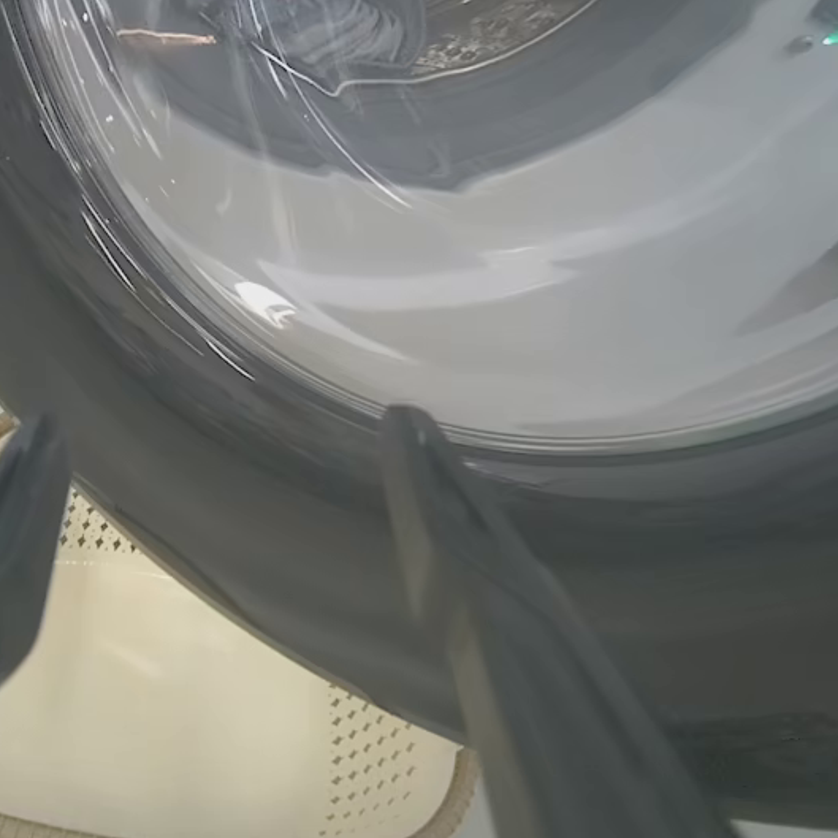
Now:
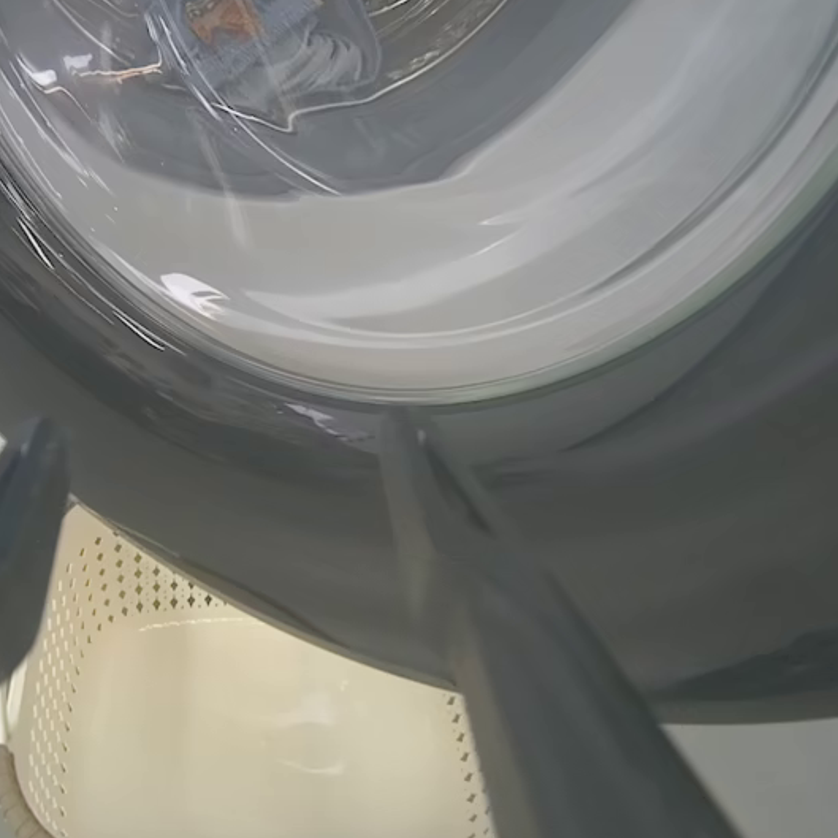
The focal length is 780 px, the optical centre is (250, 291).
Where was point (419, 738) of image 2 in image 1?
[295, 718]
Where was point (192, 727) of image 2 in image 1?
[77, 672]
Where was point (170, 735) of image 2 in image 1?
[53, 676]
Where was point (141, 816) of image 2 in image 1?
[12, 754]
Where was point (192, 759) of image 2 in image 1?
[72, 704]
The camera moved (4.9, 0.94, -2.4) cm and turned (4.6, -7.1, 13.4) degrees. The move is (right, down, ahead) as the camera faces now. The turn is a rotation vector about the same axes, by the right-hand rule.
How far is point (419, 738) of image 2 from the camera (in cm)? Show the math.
Same point in image 1: (295, 718)
Lens distortion: small
Corrected for the turn = (295, 718) rotated by (-4.6, 7.1, -13.4) degrees = (511, 778)
Disparity in x = 511 − 419 = 92 px
Pixels from centre = 511 − 250 = 261 px
Depth = (focal length × move right − pixels from centre × move ahead) / disparity = (780 × 4.9 − 261 × (-2.4)) / 92 = (3822 − (-626.4)) / 92 = 4448.4 / 92 = 48.4 cm
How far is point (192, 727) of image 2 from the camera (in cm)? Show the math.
Same point in image 1: (77, 672)
Lens distortion: small
Corrected for the turn = (77, 672) rotated by (-4.6, 7.1, -13.4) degrees = (273, 767)
Disparity in x = 273 − 192 = 81 px
Pixels from centre = 273 − 250 = 23 px
Depth = (focal length × move right − pixels from centre × move ahead) / disparity = (780 × 4.9 − 23 × (-2.4)) / 81 = (3822 − (-55.2)) / 81 = 3877.2 / 81 = 47.9 cm
